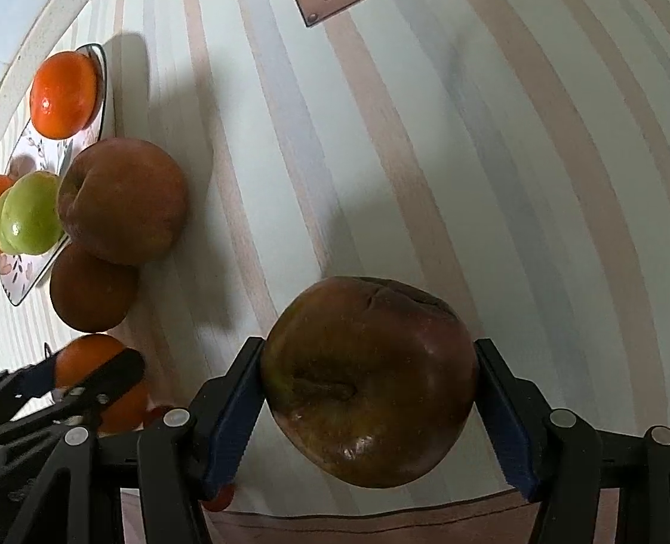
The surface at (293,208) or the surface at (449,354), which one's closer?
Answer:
surface at (449,354)
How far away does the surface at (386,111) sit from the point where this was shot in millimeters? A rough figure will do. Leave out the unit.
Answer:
136
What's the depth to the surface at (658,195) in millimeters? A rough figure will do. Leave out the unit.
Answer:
96
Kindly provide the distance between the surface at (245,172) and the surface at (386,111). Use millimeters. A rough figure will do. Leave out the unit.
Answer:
70
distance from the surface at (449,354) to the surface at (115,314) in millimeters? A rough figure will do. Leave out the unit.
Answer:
173
